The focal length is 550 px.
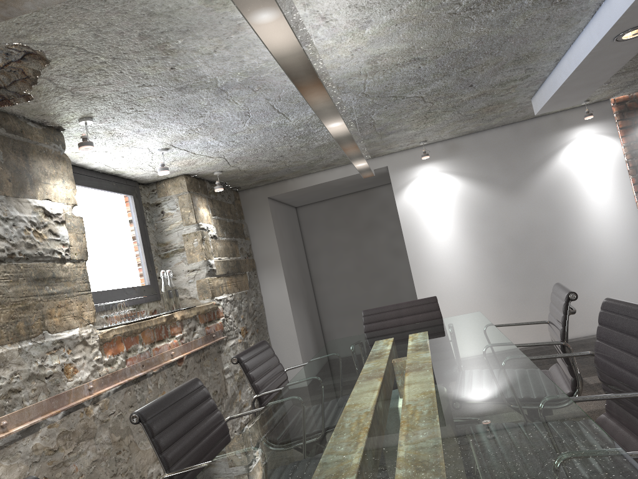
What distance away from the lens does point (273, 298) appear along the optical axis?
5.79 meters

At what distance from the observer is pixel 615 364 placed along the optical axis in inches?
67.6

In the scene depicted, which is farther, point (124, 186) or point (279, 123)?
point (124, 186)

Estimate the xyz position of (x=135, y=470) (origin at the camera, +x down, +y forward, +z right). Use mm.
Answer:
(1206, 2886, -958)

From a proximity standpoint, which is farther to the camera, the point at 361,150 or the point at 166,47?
the point at 361,150

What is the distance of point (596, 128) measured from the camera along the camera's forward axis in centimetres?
527

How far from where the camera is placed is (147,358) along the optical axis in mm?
3211

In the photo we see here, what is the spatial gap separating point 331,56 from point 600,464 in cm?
223

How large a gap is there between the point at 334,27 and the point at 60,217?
5.28 feet

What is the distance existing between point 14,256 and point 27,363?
0.46m

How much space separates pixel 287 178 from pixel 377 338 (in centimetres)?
302

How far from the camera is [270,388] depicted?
2.65 metres

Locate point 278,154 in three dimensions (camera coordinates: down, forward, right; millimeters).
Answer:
(-701, 4555, -336)

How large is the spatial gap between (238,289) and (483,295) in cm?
238

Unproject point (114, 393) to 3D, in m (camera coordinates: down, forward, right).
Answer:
(0.79, 2.85, -1.05)

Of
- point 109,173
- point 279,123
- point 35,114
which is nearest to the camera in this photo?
point 35,114

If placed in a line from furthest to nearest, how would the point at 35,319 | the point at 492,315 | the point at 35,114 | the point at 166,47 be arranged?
1. the point at 492,315
2. the point at 35,114
3. the point at 35,319
4. the point at 166,47

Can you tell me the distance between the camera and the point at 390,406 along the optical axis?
1.59 metres

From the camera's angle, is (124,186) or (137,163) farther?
(124,186)

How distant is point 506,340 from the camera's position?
2.19 meters

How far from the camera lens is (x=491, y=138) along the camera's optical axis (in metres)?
5.44

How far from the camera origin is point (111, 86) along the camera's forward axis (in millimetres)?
2508

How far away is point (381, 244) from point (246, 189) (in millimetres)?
1995
